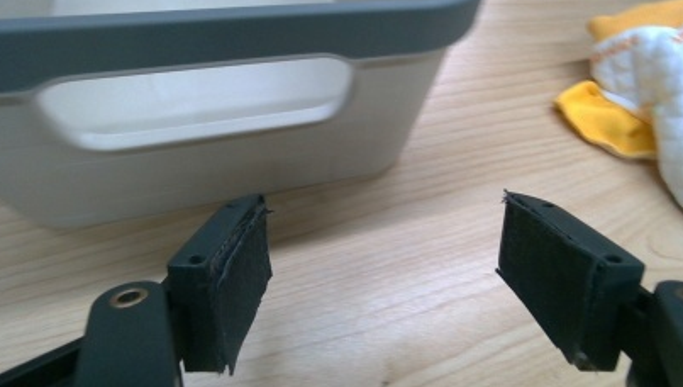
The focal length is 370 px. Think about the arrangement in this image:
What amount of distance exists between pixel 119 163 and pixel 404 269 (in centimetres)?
11.4

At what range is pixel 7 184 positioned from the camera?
11.8 centimetres

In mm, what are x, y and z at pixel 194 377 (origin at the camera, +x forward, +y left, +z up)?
(125, 50, -63)

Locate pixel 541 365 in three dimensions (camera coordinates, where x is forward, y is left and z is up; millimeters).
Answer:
(138, -77, -66)

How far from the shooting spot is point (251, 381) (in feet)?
0.42

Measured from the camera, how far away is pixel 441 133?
0.20 metres

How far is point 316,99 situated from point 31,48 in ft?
0.47

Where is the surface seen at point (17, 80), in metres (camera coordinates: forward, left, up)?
(0.086, 0.074, 0.026)

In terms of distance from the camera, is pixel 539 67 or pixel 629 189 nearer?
pixel 629 189

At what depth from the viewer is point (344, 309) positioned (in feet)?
0.47

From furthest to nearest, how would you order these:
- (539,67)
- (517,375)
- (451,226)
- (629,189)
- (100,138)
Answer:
(539,67) → (629,189) → (451,226) → (517,375) → (100,138)

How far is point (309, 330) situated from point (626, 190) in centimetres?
18.1

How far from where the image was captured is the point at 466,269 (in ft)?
0.52

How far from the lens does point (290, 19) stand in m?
0.09

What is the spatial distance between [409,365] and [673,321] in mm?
94

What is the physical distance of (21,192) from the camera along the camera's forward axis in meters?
0.12

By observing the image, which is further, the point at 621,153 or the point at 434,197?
the point at 621,153

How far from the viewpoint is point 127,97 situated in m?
0.20

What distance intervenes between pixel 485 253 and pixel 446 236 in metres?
0.02

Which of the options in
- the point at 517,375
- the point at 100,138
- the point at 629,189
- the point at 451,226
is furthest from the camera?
the point at 629,189

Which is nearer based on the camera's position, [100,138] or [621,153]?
[100,138]

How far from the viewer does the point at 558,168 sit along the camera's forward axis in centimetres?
19.8

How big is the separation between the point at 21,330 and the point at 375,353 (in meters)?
0.13
